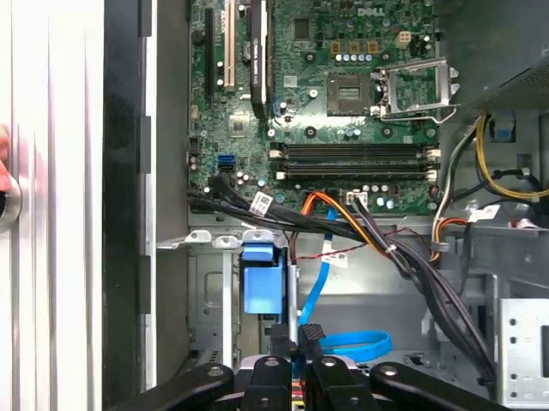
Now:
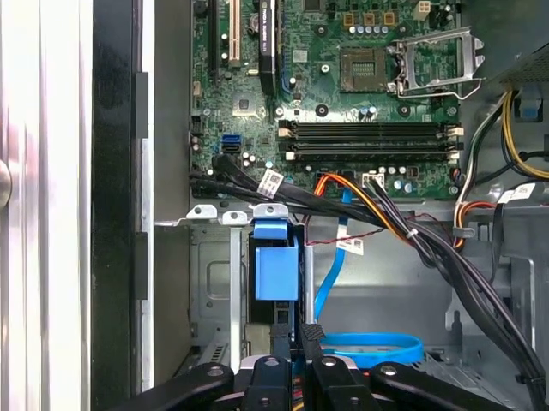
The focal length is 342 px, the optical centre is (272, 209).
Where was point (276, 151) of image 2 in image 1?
[268, 169]
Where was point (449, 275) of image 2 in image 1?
[422, 287]
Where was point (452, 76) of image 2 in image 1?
[431, 101]
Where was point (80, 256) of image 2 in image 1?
[86, 266]
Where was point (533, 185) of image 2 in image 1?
[498, 206]
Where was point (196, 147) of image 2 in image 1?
[193, 167]
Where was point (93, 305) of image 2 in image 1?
[103, 319]
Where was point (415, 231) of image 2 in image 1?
[393, 247]
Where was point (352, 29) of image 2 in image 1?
[338, 57]
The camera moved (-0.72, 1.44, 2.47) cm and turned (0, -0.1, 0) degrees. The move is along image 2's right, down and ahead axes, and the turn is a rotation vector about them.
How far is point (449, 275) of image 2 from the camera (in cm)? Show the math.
Match in image 1: (422, 287)
Lens distortion: small
Corrected for the turn = (422, 287) rotated by (0, 0.1, 0) degrees = (423, 287)
Parallax in x = 423 - 449 = -26 px
Pixels from centre = 423 - 272 = 151 px
Depth = (focal length × move right - pixels from centre × move ahead) / parallax = (342 × (-0.72) - 151 × 2.47) / (-26) = (-246.24 - 372.97) / (-26) = -619.21 / (-26) = 23.8 cm
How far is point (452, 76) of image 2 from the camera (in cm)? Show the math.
Match in image 1: (431, 101)
Lens distortion: small
Corrected for the turn = (431, 101) rotated by (0, 0.1, 0) degrees = (432, 101)
Parallax in y = 101 - 76 = 25 px
Pixels from centre = 101 - 209 = -108 px
Depth = (focal length × move down - pixels from centre × move ahead) / parallax = (342 × 1.44 - (-108) × 2.47) / 25 = (492.48 - (-266.76)) / 25 = 759.24 / 25 = 30.4 cm
